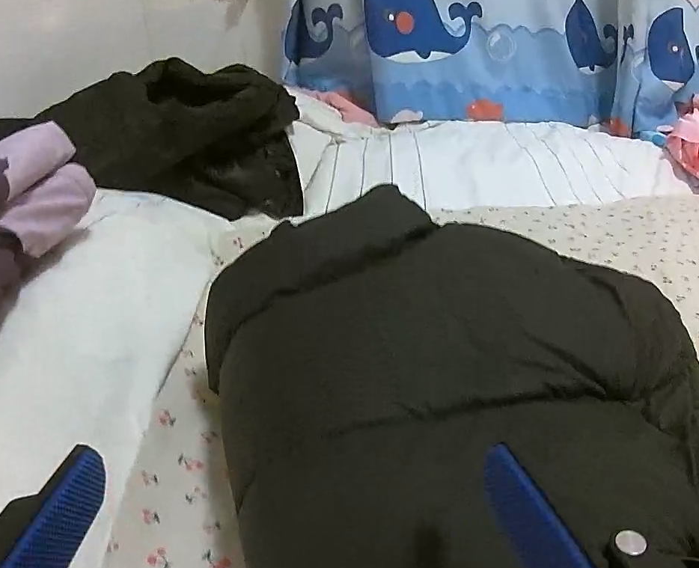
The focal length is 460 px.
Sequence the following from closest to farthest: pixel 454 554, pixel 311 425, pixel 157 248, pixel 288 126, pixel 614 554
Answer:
pixel 614 554 < pixel 454 554 < pixel 311 425 < pixel 157 248 < pixel 288 126

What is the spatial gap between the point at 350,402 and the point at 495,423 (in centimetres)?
6.2

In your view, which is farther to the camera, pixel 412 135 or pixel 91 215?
pixel 412 135

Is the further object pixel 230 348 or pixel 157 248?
pixel 157 248

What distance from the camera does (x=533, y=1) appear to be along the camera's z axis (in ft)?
3.207

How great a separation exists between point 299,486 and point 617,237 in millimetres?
666

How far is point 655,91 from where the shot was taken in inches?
37.56

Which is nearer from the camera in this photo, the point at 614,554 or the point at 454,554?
the point at 614,554

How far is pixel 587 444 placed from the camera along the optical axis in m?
0.175

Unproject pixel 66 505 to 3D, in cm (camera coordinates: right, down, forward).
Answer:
(-6.0, 4.7, 7.6)

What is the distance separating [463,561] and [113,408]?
27.2 cm

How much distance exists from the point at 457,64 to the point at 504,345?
1059 mm

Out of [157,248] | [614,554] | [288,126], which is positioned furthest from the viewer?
[288,126]

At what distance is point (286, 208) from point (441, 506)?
2.205 feet

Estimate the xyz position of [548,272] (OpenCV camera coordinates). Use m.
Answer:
(0.112, -0.008, 0.243)

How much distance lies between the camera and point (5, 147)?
0.327 metres

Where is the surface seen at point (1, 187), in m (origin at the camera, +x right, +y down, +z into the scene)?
(-0.269, -0.083, 0.283)

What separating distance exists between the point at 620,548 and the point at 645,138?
123.7 cm

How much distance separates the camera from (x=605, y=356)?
206 mm

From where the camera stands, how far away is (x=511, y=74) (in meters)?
1.073

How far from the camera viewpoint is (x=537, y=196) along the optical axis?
2.586 feet

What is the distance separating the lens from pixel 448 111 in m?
1.109

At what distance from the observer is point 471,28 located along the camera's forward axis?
3.344 feet
